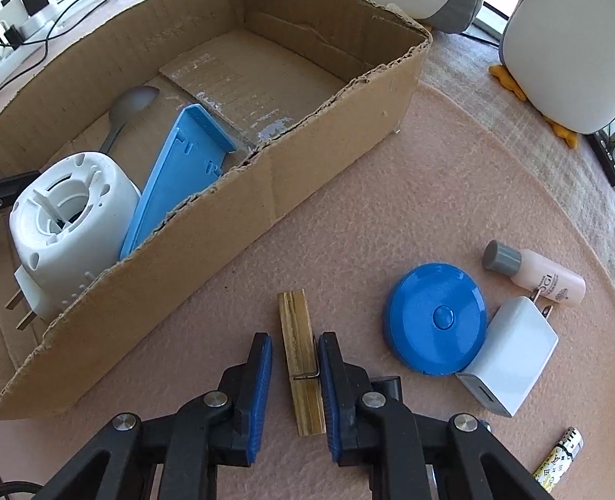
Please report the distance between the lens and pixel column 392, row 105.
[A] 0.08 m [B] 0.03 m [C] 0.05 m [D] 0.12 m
D
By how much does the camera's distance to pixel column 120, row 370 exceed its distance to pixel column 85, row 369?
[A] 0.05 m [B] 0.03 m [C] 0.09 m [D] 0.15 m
B
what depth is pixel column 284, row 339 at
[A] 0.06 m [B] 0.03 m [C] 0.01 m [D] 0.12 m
D
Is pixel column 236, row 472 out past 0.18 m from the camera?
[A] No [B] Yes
A
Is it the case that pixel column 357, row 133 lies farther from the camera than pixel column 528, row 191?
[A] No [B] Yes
A
